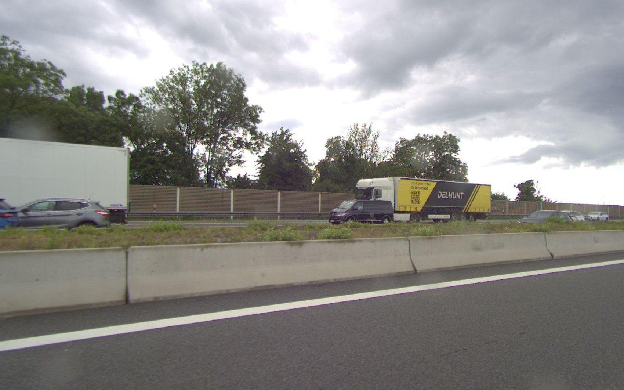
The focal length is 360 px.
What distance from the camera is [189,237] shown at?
24.5 feet

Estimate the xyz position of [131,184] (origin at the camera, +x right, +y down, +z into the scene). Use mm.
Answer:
(-8884, -511, 17580)

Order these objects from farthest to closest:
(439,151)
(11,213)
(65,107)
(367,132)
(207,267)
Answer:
1. (439,151)
2. (367,132)
3. (65,107)
4. (11,213)
5. (207,267)

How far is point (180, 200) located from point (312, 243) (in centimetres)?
2753

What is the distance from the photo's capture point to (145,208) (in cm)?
1788

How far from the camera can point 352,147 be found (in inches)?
1920

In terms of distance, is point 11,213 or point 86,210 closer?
point 11,213

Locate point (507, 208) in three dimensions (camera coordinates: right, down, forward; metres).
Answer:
(31.07, 2.09, 58.33)

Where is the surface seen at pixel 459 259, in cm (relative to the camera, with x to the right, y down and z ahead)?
(377, 158, 934)

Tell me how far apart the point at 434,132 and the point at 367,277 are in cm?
5690

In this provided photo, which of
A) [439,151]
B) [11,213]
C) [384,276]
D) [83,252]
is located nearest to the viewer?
[83,252]

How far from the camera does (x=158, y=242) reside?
21.4 ft

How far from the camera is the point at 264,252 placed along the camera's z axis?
21.5ft

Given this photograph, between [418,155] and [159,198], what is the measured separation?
1603 inches

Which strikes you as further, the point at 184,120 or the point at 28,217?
the point at 184,120

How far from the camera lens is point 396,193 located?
32.2m

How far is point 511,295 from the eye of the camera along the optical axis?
20.5 feet

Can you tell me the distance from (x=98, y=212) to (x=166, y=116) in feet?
77.9

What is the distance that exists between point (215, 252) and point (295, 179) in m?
36.4

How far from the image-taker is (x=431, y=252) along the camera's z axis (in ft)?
29.3

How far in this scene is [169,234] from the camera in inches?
313

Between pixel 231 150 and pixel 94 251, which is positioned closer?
pixel 94 251

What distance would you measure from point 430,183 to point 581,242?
21.7 m
